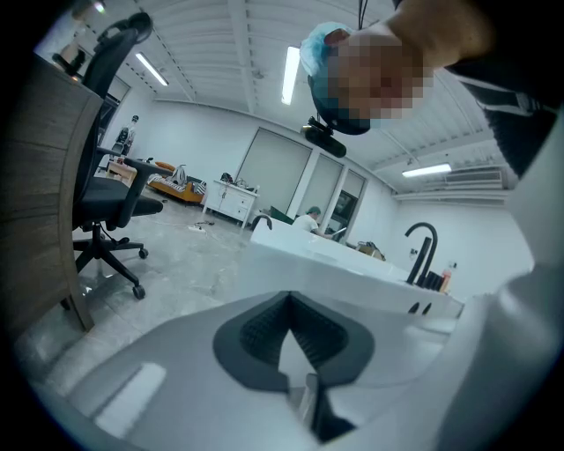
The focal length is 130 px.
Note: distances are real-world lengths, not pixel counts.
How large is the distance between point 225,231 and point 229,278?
1.253 metres

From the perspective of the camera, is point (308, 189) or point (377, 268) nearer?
point (377, 268)

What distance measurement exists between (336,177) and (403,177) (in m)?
1.913

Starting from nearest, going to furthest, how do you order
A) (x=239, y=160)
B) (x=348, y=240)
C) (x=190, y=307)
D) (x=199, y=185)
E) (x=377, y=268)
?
1. (x=190, y=307)
2. (x=377, y=268)
3. (x=199, y=185)
4. (x=239, y=160)
5. (x=348, y=240)

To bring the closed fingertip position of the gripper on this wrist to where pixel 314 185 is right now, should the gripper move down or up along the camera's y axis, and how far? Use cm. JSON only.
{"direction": "up", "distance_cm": 111.1}

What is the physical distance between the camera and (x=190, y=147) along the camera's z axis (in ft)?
8.911

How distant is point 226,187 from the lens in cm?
250.2

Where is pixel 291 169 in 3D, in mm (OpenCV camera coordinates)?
(182, -1441, 3249)

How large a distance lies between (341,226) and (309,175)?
1.702 m

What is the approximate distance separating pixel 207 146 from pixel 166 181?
4.385 feet

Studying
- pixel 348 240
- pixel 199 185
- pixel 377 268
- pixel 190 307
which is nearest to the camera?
pixel 190 307

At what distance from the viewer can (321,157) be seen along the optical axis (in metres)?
3.267

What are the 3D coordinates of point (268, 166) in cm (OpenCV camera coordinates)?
(-39.9, -150.4, 316.3)

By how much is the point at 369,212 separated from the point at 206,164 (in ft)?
15.191

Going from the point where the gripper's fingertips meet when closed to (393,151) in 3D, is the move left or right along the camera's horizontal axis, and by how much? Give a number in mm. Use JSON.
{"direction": "right", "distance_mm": 2429}

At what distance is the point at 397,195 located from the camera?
330.6 cm

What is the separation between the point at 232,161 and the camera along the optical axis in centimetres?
295.2

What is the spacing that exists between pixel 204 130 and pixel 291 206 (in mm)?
3051

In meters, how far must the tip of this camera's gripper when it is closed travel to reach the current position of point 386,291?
0.341

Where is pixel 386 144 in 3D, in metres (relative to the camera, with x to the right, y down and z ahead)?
(2.183, -1.746, 2.148)

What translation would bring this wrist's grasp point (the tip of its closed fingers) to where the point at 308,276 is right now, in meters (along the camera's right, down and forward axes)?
(0.041, 0.048, 0.143)

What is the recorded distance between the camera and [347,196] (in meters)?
3.525

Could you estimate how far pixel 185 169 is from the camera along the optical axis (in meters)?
2.779

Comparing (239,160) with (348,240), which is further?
(348,240)

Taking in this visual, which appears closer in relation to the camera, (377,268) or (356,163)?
(377,268)

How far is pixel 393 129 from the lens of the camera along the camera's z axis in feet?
5.626

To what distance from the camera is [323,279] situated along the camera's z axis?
0.847 ft
